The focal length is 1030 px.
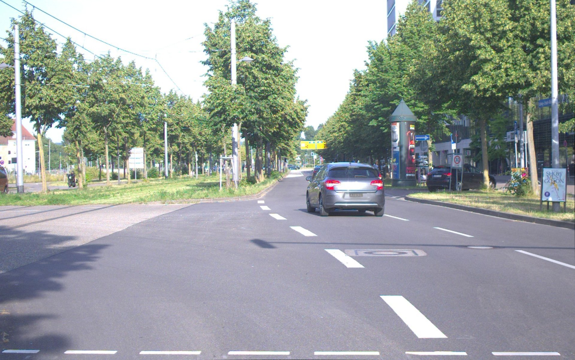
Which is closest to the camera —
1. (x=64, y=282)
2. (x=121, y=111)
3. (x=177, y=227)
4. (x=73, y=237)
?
(x=64, y=282)

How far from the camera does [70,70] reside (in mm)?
57096

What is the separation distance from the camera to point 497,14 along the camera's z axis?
119 feet

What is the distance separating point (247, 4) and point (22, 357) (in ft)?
171

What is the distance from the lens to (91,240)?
1960 cm

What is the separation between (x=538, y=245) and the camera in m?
18.8

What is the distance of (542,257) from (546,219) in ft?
29.1

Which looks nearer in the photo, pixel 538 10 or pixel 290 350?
pixel 290 350

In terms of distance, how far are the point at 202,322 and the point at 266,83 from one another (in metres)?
47.8

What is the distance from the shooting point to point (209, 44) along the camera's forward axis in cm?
5884

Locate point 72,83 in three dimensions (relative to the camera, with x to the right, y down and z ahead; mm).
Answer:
(-11935, -5144, 57430)

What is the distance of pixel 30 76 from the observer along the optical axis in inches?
2234

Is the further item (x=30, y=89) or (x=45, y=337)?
(x=30, y=89)

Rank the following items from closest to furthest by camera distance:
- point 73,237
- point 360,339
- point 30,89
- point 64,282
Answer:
1. point 360,339
2. point 64,282
3. point 73,237
4. point 30,89

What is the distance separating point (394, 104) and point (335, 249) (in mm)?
51937

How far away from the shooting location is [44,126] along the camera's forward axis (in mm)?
57405

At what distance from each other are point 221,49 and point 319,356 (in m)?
50.2

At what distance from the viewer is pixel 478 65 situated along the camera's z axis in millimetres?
38230

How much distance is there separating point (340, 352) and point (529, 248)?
10.6 metres

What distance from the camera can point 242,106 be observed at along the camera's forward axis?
158 feet

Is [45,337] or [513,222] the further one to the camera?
[513,222]

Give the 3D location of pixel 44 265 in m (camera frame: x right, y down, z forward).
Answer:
(-3.51, 1.28, 14.97)

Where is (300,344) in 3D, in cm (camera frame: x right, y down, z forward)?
(13, 139, 855)
